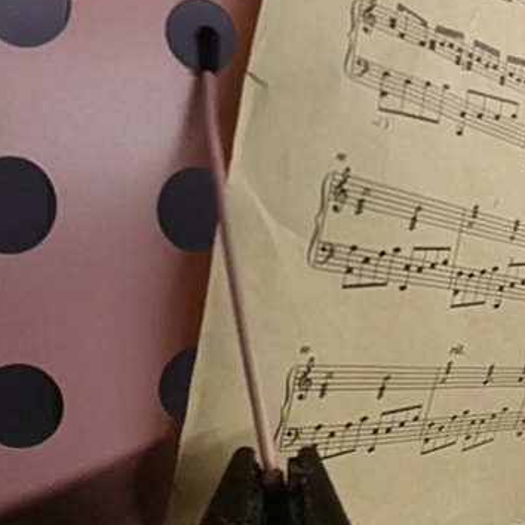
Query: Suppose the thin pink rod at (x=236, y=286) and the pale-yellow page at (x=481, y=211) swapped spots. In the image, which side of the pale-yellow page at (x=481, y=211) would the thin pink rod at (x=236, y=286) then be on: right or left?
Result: right
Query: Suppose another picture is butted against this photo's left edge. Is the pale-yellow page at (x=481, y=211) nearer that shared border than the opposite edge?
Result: no
